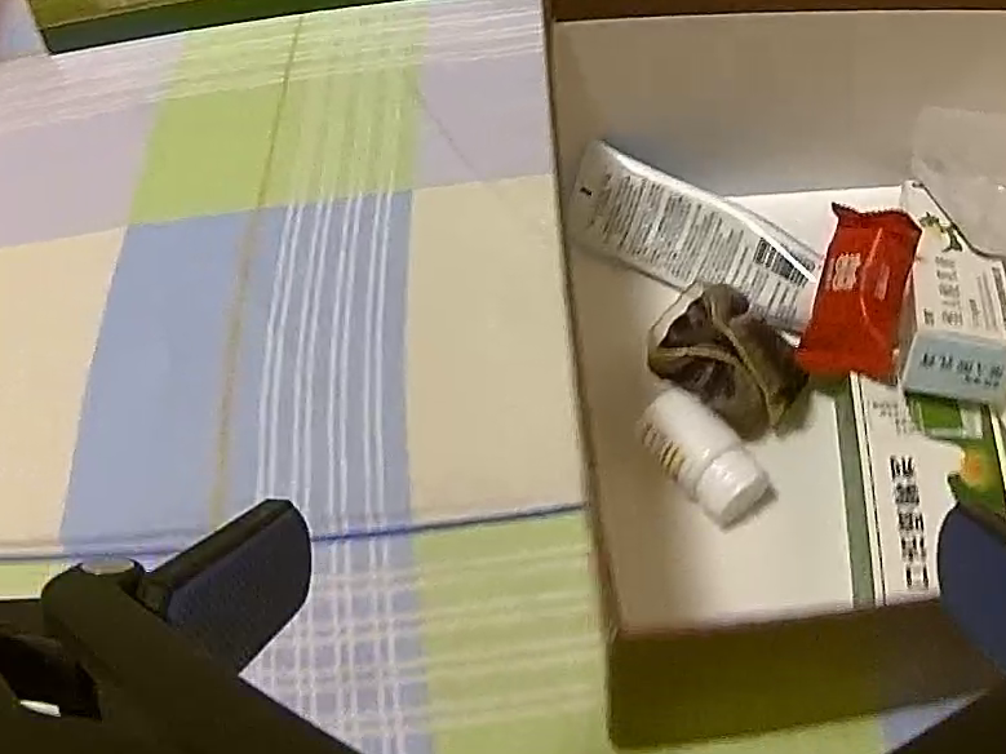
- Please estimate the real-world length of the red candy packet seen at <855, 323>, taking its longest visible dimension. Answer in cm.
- 6.2 centimeters.
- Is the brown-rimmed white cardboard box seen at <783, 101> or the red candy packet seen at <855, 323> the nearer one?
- The red candy packet.
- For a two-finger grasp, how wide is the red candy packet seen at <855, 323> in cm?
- 3.3 centimeters.
